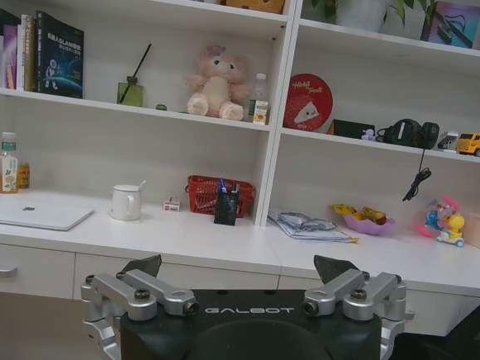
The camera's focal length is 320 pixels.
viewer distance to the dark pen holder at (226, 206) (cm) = 107.8
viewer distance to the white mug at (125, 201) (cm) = 96.6
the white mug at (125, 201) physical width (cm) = 9.0
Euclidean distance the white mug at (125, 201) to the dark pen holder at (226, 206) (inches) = 12.7
